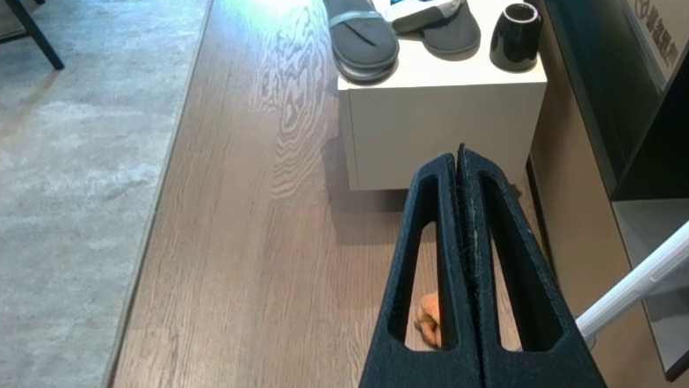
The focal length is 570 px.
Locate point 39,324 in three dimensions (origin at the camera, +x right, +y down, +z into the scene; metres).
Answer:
(-0.624, 0.268, 1.241)

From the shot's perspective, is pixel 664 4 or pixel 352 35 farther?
pixel 352 35

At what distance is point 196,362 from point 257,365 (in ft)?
0.404

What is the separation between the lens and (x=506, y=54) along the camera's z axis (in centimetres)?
101.1

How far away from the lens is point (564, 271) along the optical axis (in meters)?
1.103

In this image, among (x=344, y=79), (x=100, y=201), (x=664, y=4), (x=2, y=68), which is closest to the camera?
(x=664, y=4)

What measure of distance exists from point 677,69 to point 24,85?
1.684 metres

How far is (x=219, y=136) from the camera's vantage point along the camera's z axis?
1.529 m

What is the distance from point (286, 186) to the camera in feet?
4.633

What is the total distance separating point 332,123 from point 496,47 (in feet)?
1.994

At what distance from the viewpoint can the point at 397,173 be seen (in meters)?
1.215

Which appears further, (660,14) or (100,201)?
(100,201)

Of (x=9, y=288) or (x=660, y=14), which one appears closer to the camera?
(x=660, y=14)

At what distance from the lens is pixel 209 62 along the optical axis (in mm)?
1716

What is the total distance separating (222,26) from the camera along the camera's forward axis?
71.41 inches

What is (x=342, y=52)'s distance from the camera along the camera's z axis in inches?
40.93

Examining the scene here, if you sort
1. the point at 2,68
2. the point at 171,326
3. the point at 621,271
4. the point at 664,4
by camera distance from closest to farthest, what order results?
the point at 664,4
the point at 621,271
the point at 171,326
the point at 2,68

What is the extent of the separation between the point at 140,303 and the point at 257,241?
272mm

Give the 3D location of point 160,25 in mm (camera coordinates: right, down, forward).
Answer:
(-570, -530, 1838)

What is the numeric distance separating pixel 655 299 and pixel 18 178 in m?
1.458

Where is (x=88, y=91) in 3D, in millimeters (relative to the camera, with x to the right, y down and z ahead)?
(-714, -291, 1674)

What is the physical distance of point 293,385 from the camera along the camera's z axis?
111.2cm

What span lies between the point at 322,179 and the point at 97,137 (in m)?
0.617
